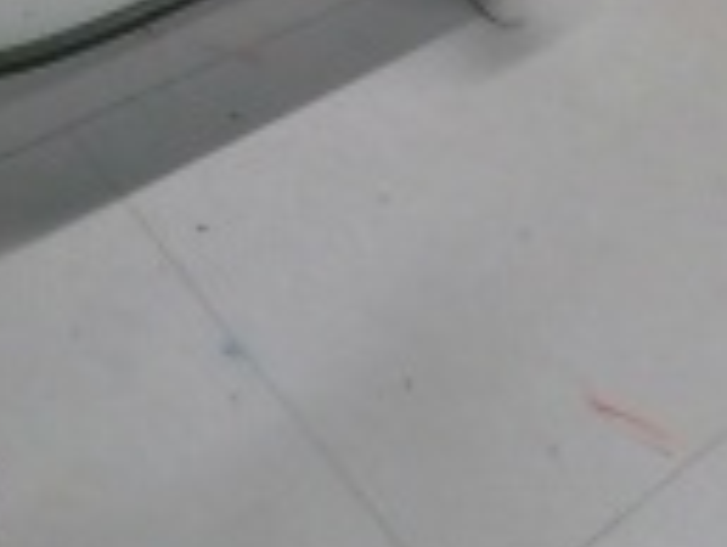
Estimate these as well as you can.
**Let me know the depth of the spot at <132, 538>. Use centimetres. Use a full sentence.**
The spot at <132, 538> is at a depth of 15.0 centimetres.

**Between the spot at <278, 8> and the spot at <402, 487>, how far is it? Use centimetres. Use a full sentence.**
In the real scene, the spot at <402, 487> and the spot at <278, 8> are separated by 8.5 centimetres, point to point.

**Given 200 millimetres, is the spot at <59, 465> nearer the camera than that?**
yes

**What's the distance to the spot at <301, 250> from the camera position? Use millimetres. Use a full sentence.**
Looking through the camera, the spot at <301, 250> is about 179 millimetres away.

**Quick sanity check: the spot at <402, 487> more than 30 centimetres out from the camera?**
no

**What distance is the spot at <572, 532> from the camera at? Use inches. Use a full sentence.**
The spot at <572, 532> is at a depth of 6.5 inches.

